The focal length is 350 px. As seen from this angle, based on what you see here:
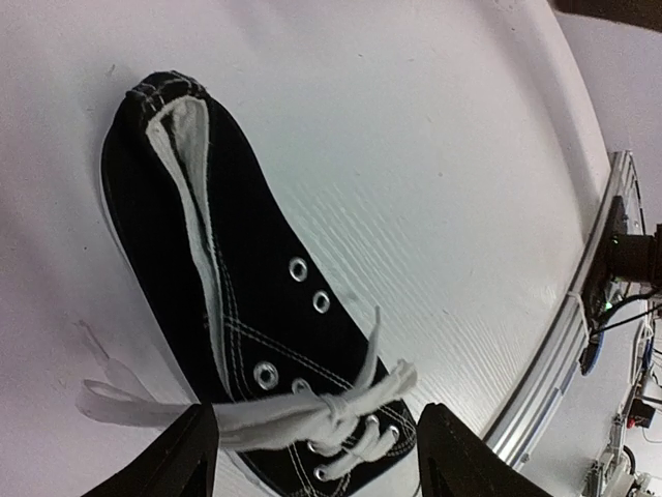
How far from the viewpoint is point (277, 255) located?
0.131 metres

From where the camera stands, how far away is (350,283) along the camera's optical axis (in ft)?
0.618

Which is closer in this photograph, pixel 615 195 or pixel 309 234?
pixel 309 234

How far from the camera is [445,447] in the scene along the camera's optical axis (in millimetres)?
74

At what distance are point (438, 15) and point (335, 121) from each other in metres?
0.140

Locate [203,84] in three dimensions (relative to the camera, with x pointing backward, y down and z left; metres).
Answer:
(-0.147, -0.074, 0.056)

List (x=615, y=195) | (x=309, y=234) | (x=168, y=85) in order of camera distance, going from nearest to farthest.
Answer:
(x=168, y=85)
(x=309, y=234)
(x=615, y=195)

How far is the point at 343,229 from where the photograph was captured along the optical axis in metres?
0.185

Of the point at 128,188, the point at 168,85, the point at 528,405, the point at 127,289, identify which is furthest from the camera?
the point at 528,405

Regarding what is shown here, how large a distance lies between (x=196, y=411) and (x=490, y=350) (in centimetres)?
24.7

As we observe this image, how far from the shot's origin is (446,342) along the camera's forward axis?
0.228 meters

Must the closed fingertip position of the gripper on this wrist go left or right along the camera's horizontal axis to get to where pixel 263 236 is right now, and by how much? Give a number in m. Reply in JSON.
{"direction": "left", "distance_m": 0.022}

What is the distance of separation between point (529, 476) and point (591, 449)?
0.317 meters

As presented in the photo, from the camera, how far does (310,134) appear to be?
174mm

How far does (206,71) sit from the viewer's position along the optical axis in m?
0.147

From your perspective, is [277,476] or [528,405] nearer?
[277,476]

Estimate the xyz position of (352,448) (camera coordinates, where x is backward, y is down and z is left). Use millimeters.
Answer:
(-140, 93, -13)

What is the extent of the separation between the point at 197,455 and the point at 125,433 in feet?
0.298

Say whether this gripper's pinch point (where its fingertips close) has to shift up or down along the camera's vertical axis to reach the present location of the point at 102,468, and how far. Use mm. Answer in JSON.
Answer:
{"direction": "down", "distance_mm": 60}

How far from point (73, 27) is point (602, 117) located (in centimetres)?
60.8

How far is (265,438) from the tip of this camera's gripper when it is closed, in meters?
0.030

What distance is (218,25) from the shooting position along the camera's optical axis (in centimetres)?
14.8

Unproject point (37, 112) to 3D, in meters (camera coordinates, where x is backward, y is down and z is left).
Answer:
(-0.111, -0.056, 0.124)

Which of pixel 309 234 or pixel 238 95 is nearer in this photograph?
pixel 238 95

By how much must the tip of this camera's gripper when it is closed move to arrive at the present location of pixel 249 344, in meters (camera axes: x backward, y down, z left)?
(-0.024, -0.016, 0.026)

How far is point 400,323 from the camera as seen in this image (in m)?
0.207

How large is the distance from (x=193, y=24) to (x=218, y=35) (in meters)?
0.014
